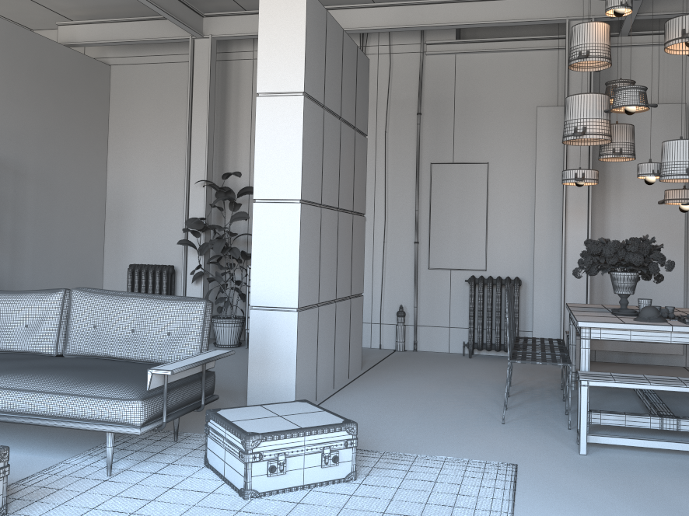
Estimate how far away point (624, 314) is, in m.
5.36
